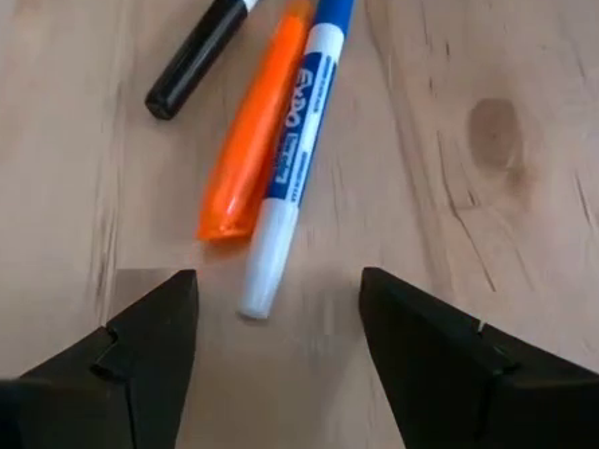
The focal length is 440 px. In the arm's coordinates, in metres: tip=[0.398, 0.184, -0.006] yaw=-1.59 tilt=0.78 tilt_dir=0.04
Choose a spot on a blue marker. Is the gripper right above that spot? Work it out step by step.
Blue marker: at (281, 205)
Going straight down, the gripper lands at: (286, 283)
Gap right in the picture ≈ -0.001 m
Gap up in the picture ≈ 0.019 m
Picture right, in the arm's axes = (cos(yaw), sin(yaw)) = (cos(-1.59), sin(-1.59)) = (-0.019, -1.000)
Picture up, in the arm's axes = (-sin(yaw), cos(yaw)) = (1.000, -0.019)
Move = gap right * picture right + gap up * picture up = -0.001 * (-0.019, -1.000) + 0.019 * (1.000, -0.019) = (0.019, 0.001) m
New position = tip + move = (0.398, 0.184) + (0.019, 0.001) = (0.417, 0.185) m
Length of the move = sqrt(0.019^2 + 0.001^2) = 0.019 m
Lined up (within 0.02 m)? 0.019 < 0.02, so yes
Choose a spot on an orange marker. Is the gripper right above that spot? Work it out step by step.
Orange marker: at (242, 171)
Going straight down, the gripper lands at: (286, 283)
Gap right in the picture ≈ -0.011 m
Gap up in the picture ≈ 0.029 m
Picture right, in the arm's axes = (cos(yaw), sin(yaw)) = (cos(-1.59), sin(-1.59)) = (-0.019, -1.000)
Picture up, in the arm's axes = (-sin(yaw), cos(yaw)) = (1.000, -0.019)
Move = gap right * picture right + gap up * picture up = -0.011 * (-0.019, -1.000) + 0.029 * (1.000, -0.019) = (0.029, 0.010) m
New position = tip + move = (0.398, 0.184) + (0.029, 0.010) = (0.427, 0.194) m
Length of the move = sqrt(0.029^2 + 0.010^2) = 0.031 m
Lined up (within 0.02 m)? 0.031 >= 0.02, so no
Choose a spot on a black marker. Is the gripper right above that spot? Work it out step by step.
Black marker: at (224, 16)
Going straight down, the gripper lands at: (286, 283)
Gap right in the picture ≈ -0.017 m
Gap up in the picture ≈ 0.082 m
Picture right, in the arm's axes = (cos(yaw), sin(yaw)) = (cos(-1.59), sin(-1.59)) = (-0.019, -1.000)
Picture up, in the arm's axes = (-sin(yaw), cos(yaw)) = (1.000, -0.019)
Move = gap right * picture right + gap up * picture up = -0.017 * (-0.019, -1.000) + 0.082 * (1.000, -0.019) = (0.082, 0.015) m
New position = tip + move = (0.398, 0.184) + (0.082, 0.015) = (0.480, 0.199) m
Length of the move = sqrt(0.082^2 + 0.015^2) = 0.083 m
Lined up (within 0.02 m)? 0.083 >= 0.02, so no
